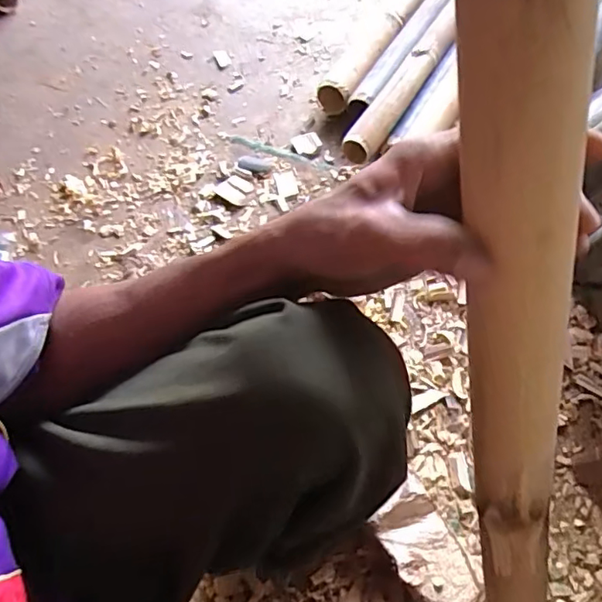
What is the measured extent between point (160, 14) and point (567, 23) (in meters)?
1.232

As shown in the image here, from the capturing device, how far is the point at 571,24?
187mm

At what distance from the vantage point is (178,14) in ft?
3.943

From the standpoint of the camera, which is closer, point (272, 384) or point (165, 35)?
point (272, 384)

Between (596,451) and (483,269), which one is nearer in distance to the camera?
(483,269)

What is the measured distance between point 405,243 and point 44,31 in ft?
4.095

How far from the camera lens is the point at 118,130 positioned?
3.359 feet

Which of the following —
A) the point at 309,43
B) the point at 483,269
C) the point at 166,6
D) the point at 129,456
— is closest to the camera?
the point at 483,269

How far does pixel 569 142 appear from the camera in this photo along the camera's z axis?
0.721 feet

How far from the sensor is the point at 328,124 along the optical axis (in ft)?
3.225

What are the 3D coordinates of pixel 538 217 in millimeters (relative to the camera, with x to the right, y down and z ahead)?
(108, -38, 242)

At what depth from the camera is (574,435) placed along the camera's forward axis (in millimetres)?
688

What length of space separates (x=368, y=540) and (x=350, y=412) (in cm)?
45.0

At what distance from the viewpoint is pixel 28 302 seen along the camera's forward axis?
0.350m

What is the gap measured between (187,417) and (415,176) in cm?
17.0

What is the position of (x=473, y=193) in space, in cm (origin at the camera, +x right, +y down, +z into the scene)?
(8.1, -5.1, 25.1)

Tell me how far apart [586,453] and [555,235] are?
20.76 inches

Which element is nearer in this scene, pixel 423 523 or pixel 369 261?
pixel 369 261

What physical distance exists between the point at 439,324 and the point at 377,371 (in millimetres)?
527

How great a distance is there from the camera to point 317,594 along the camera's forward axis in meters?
0.631

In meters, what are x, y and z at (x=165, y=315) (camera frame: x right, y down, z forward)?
(-0.086, 0.008, 0.355)

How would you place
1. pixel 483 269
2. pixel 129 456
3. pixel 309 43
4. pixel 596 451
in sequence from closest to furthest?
1. pixel 483 269
2. pixel 129 456
3. pixel 596 451
4. pixel 309 43

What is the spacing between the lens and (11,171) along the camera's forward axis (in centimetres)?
98.3
